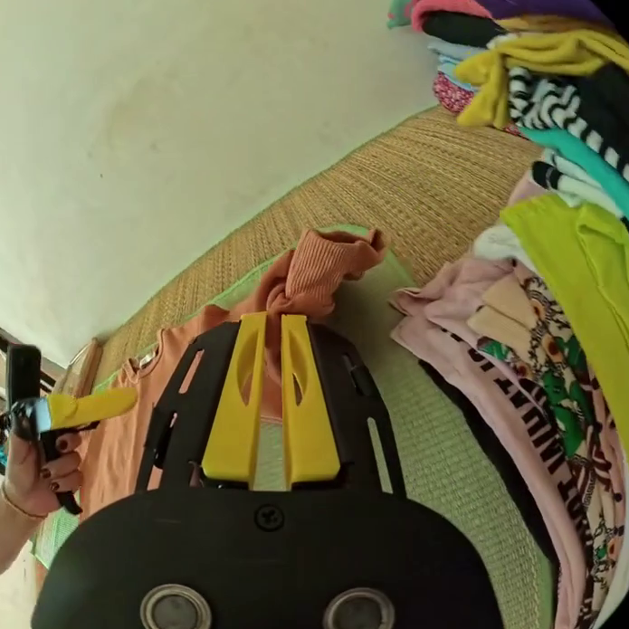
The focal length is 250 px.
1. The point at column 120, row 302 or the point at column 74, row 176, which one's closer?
point at column 74, row 176
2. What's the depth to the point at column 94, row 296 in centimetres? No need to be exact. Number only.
73
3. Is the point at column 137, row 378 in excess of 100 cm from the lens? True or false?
False.
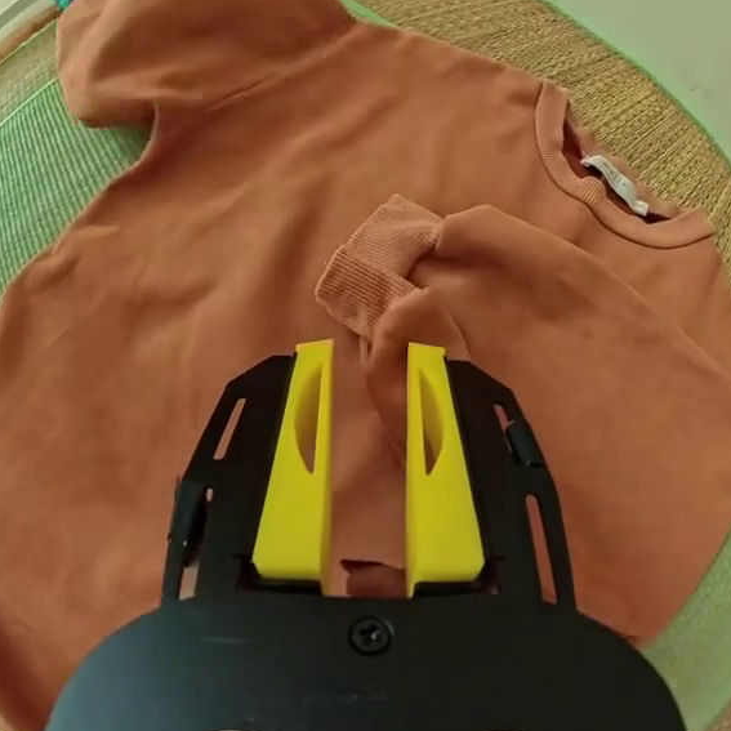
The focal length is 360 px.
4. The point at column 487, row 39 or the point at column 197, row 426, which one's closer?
point at column 197, row 426
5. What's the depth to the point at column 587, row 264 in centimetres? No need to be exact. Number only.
22
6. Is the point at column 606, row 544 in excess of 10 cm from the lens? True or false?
True.
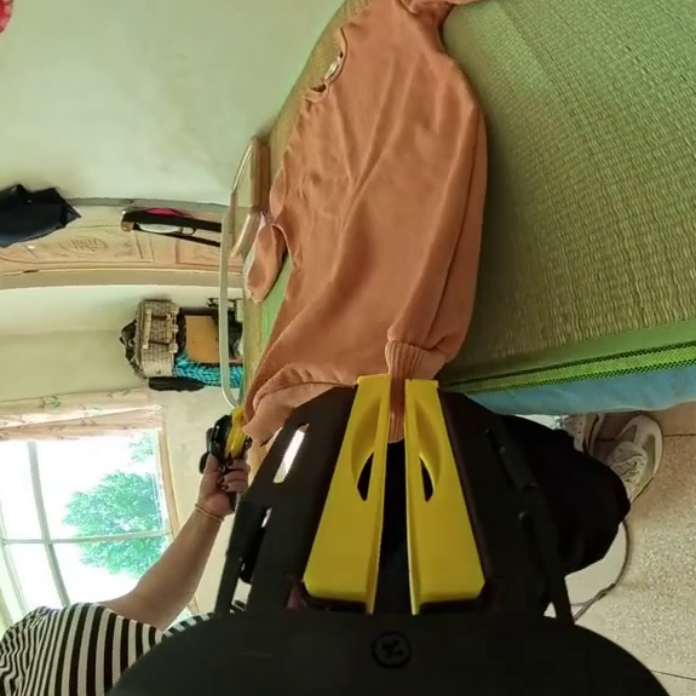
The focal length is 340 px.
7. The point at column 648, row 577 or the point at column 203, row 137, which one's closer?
point at column 648, row 577
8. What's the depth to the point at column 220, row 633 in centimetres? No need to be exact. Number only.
4
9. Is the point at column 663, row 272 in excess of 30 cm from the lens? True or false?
False.
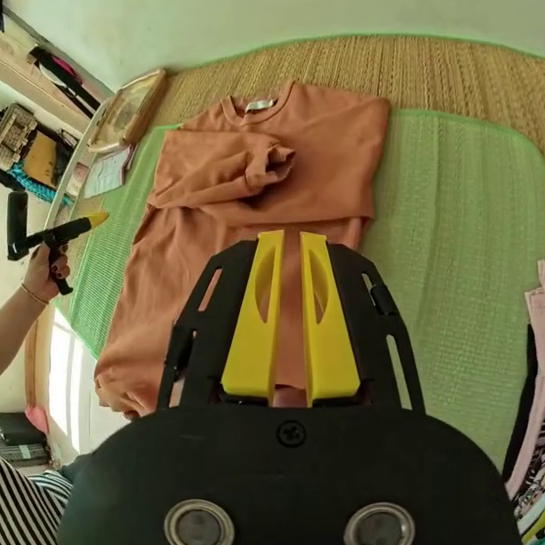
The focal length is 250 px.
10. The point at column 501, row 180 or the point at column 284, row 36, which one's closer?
point at column 501, row 180
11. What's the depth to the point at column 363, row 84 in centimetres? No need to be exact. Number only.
39
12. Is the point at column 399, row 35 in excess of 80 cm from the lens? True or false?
False.
